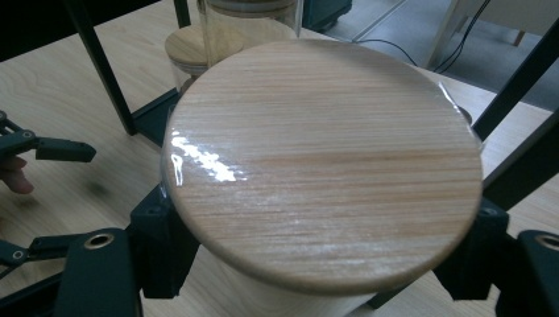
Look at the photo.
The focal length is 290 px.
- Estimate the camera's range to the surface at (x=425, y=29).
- 2.193m
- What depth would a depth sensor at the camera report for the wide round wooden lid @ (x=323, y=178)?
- 0.060m
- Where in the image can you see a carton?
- The camera can't see the carton from here.
